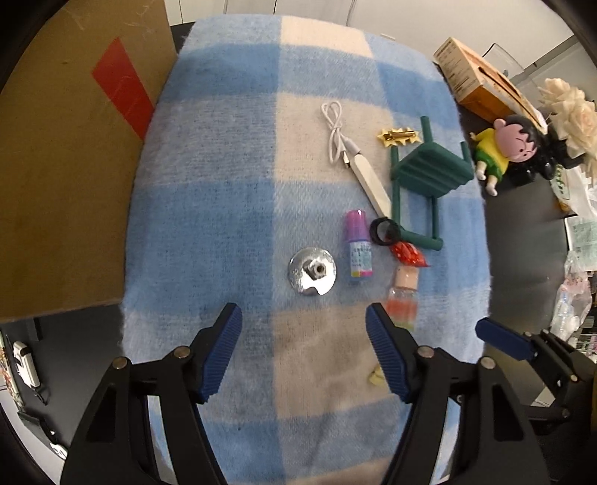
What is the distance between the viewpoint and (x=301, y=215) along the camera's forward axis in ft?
0.60

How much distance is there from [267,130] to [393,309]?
19.2cm

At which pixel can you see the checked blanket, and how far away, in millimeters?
(231,209), 173 millimeters

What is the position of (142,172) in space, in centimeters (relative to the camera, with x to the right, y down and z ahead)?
(-14.4, -6.6, 16.0)

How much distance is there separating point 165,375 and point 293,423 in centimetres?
15.9

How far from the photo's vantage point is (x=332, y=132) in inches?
7.57

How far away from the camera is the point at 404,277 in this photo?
0.578 feet

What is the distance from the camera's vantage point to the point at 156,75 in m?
0.15

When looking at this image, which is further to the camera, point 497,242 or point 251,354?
point 497,242

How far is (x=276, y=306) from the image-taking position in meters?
0.17

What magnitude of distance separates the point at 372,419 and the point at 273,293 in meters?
0.17

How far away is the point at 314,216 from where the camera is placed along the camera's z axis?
0.18 metres

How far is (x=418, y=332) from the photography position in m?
0.19

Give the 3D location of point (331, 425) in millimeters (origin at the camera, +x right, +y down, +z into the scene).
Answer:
(26, 169, 167)

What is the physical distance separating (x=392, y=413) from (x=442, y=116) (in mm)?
370

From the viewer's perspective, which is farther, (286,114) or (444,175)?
(286,114)

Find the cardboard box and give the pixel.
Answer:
(67,168)

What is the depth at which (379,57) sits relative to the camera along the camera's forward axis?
23.0 cm
